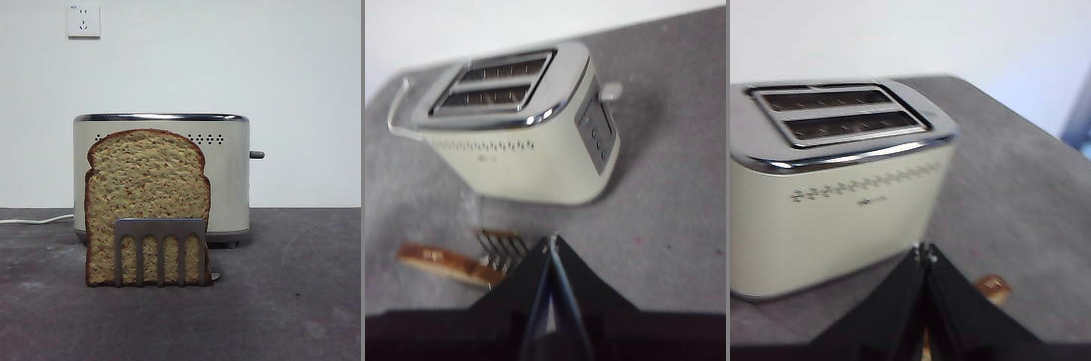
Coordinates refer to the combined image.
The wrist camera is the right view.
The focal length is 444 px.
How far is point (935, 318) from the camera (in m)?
0.10
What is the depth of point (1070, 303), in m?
0.57
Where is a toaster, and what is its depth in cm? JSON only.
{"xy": [820, 208], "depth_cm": 40.0}
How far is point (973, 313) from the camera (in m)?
0.09
